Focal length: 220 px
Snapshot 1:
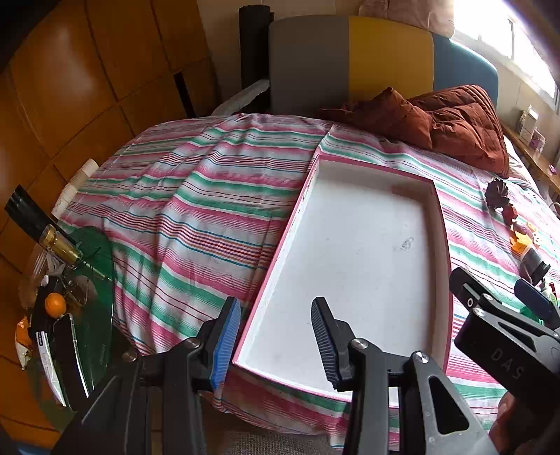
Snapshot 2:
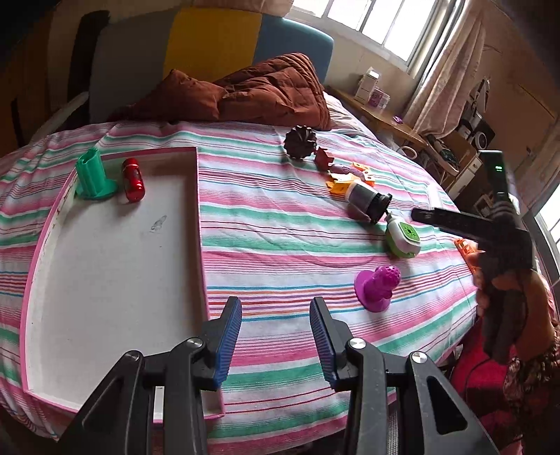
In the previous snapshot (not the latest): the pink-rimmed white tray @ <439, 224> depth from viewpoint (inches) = 8
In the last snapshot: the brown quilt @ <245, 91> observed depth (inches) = 15
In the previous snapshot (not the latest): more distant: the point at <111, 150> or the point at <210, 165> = point at <111, 150>
